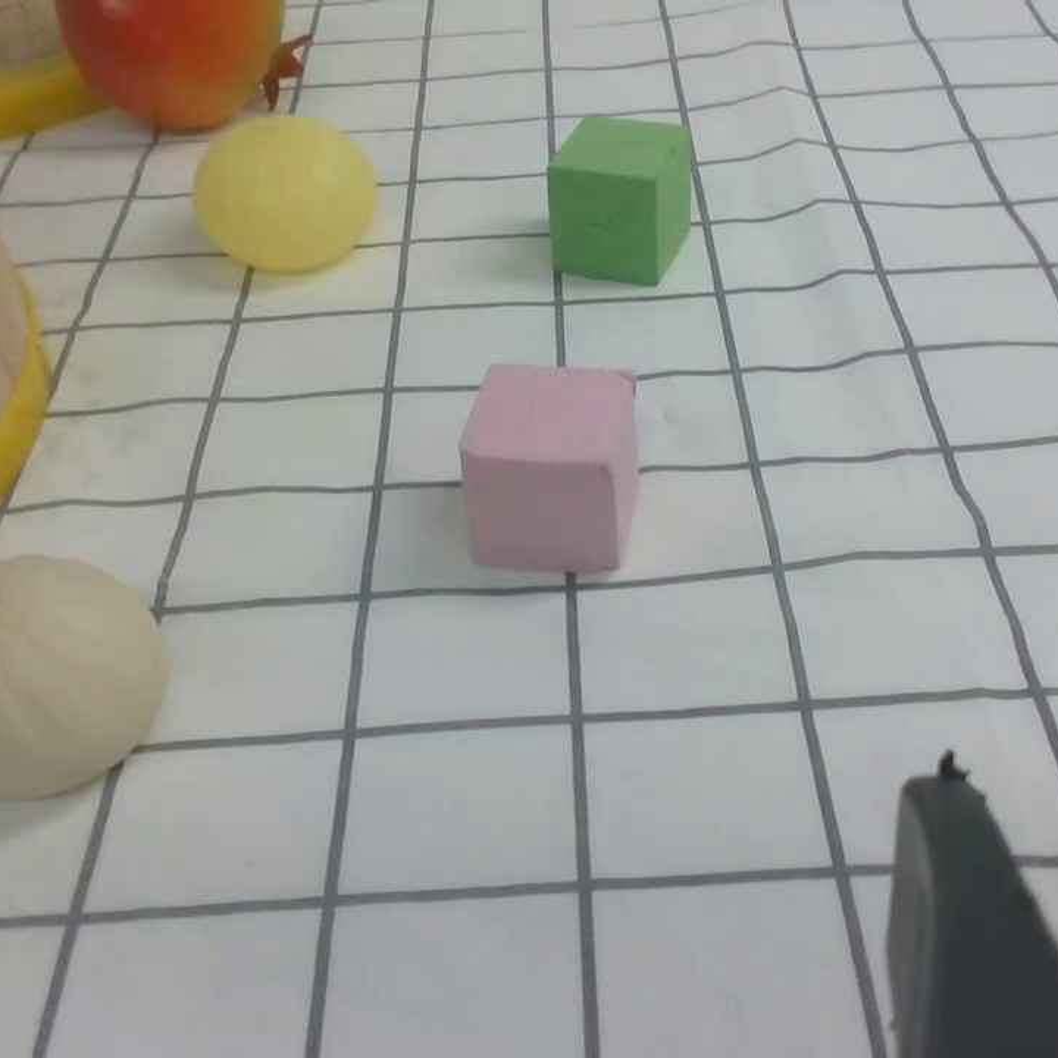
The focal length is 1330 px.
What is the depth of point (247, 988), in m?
0.239
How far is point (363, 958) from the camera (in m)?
0.241
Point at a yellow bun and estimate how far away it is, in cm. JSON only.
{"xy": [285, 190], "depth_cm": 39.2}
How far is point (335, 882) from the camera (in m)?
0.253
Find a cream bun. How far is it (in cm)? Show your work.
Pixel: (27, 675)
Edge pixels: (11, 799), (44, 556)
Apparent size = √((44 − 11)² + (799 − 556)²) = 245 px
True size ≈ 4.8 cm
Distance = focal length × true size / apparent size = 1330 × 4.8 / 245 = 26.1 cm
